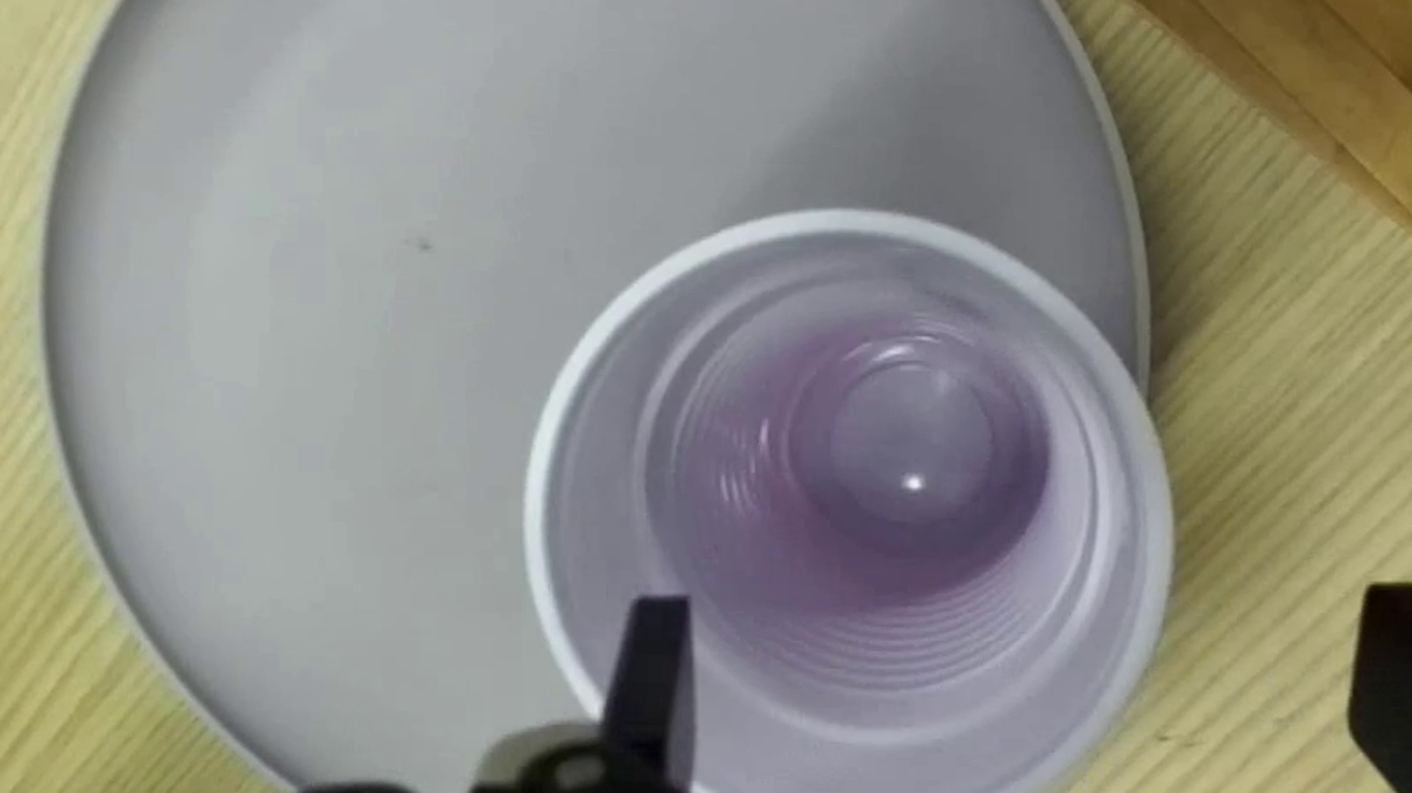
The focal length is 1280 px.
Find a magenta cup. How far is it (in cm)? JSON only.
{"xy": [848, 456], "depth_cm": 28.0}
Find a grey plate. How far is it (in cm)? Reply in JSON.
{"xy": [451, 88], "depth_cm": 30.8}
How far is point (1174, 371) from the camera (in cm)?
28.8
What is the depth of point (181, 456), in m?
0.33
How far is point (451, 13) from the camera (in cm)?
30.5
